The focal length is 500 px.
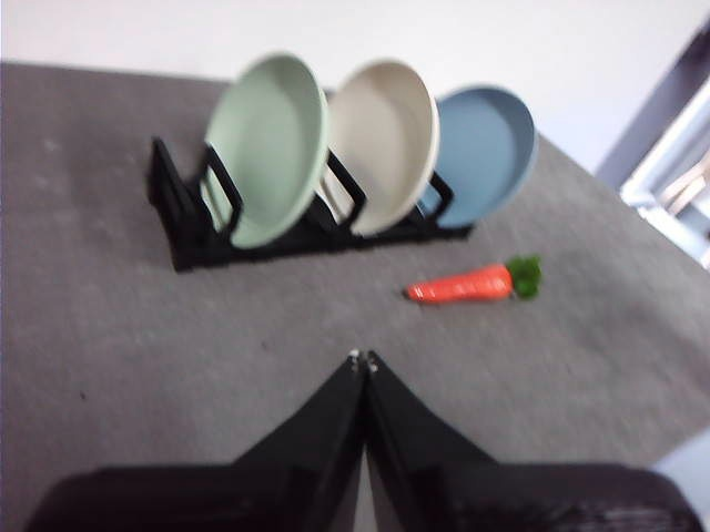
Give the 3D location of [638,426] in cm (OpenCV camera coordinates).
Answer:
(29.8, 17.3, 54.8)

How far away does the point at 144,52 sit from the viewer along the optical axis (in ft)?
2.417

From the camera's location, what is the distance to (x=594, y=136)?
5.251ft

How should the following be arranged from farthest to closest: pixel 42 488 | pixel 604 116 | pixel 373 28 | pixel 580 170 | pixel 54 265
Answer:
pixel 604 116, pixel 580 170, pixel 373 28, pixel 54 265, pixel 42 488

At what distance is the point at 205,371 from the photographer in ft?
1.388

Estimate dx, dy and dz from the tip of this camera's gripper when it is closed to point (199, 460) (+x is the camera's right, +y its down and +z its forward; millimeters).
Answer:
(-120, 115, 237)

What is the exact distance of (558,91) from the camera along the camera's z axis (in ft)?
4.286

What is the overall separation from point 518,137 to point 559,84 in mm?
770

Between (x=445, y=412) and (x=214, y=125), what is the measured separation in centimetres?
39.1

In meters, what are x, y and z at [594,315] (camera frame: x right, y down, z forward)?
(0.308, 0.065, 0.676)

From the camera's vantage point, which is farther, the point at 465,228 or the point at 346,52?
the point at 346,52

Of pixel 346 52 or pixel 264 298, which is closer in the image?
pixel 264 298

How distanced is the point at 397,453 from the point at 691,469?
0.587m

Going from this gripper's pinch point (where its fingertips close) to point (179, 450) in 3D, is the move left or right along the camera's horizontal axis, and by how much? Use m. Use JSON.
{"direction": "left", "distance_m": 0.135}

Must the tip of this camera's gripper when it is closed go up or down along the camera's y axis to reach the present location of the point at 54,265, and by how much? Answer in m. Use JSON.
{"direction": "up", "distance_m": 0.028}

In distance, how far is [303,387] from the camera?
443mm

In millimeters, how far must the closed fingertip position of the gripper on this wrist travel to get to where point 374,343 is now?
378

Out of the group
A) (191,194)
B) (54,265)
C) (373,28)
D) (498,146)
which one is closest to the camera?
(54,265)

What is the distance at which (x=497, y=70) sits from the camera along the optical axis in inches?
44.75

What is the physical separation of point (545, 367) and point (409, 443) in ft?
1.738

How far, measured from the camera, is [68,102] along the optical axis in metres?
0.631

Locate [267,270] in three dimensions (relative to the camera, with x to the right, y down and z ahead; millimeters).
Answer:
(-101, 5, 535)

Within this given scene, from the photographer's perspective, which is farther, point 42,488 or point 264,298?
point 264,298

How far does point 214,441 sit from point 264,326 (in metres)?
0.123

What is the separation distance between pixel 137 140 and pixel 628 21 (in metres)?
1.200

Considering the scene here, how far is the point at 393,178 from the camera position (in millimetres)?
572

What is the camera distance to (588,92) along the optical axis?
138.0 cm
